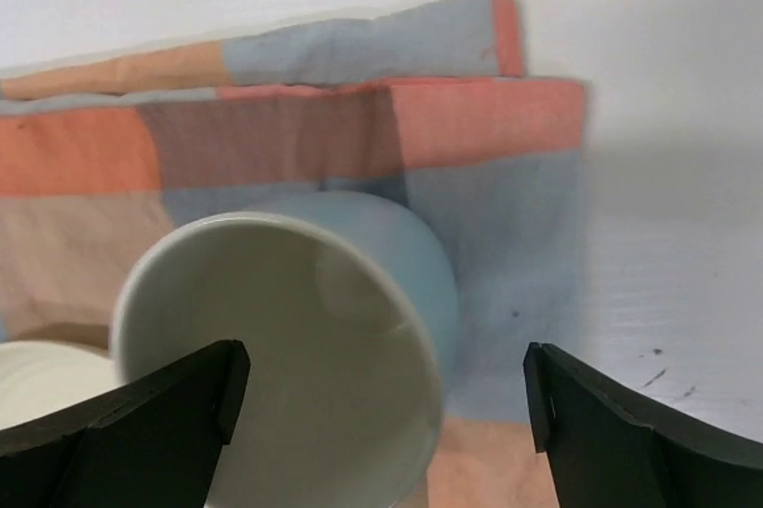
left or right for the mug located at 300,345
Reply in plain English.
Left.
